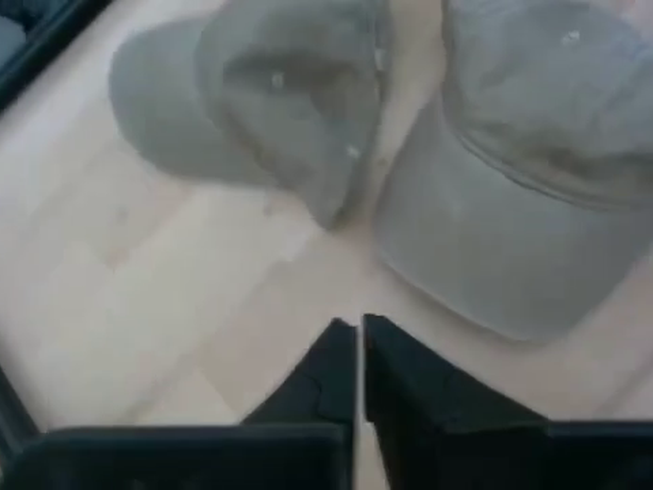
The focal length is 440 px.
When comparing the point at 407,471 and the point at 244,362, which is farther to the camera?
the point at 244,362

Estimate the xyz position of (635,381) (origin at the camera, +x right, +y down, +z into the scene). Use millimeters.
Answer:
(165, 73, 238)

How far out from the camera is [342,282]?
0.287m

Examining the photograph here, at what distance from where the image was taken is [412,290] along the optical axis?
276 millimetres

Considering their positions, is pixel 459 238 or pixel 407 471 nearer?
pixel 407 471

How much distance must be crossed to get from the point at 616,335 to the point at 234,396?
0.229 m

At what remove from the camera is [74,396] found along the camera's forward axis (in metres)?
0.312

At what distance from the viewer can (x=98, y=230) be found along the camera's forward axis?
34.1 cm

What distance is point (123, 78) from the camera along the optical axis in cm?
31.3

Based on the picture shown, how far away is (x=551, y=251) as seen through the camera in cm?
23.3

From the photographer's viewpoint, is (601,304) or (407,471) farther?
(601,304)

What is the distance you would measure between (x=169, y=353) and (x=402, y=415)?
0.268m

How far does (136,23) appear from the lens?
1.253 feet

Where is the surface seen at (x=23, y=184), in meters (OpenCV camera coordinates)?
(-0.262, -0.052, 0.370)

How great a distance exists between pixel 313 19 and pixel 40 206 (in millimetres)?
275

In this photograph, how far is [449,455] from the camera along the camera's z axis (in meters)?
0.053

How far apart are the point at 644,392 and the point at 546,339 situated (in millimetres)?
53

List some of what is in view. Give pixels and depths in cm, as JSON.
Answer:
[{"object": "tan caps", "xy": [283, 101], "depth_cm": 25.5}]
